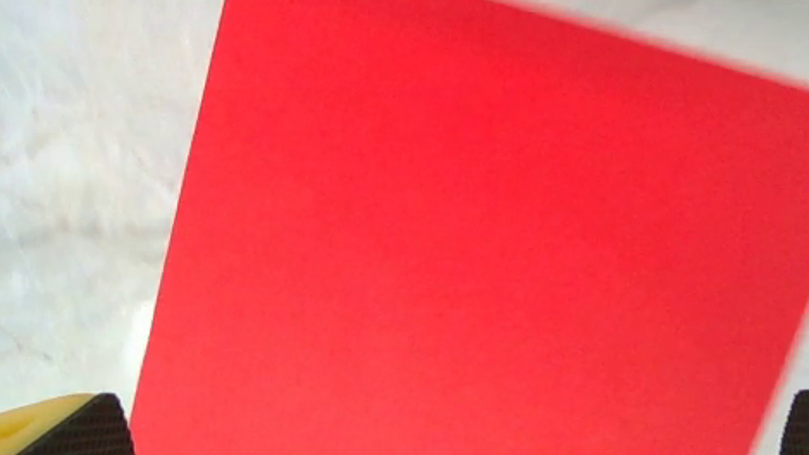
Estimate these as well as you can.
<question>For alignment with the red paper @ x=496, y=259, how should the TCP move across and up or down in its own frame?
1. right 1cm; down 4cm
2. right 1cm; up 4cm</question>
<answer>1</answer>
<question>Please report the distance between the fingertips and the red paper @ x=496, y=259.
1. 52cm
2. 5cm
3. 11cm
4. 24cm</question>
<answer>3</answer>
